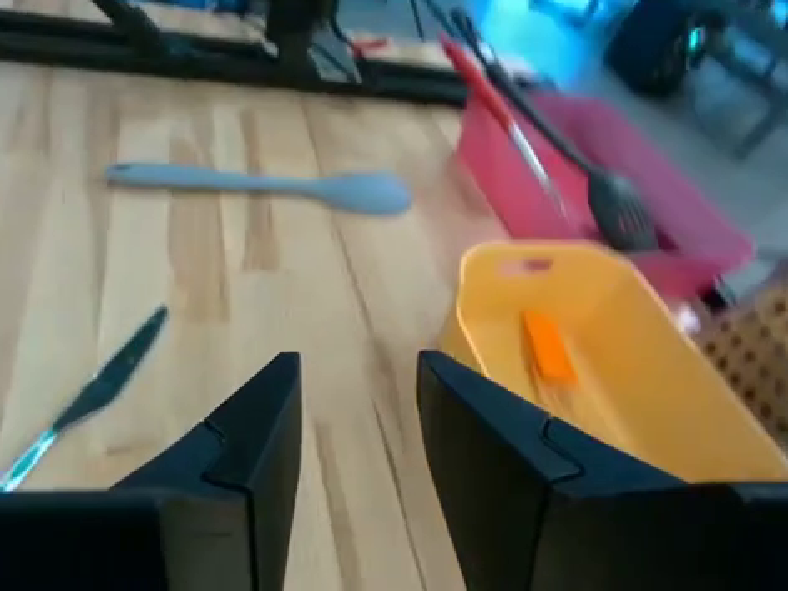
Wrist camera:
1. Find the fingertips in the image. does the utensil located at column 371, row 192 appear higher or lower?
higher
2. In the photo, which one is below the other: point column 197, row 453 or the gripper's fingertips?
point column 197, row 453
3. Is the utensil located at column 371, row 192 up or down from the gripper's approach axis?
down
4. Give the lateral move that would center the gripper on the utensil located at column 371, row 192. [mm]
right 40 millimetres
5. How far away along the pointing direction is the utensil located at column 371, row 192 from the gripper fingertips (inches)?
16.2 inches
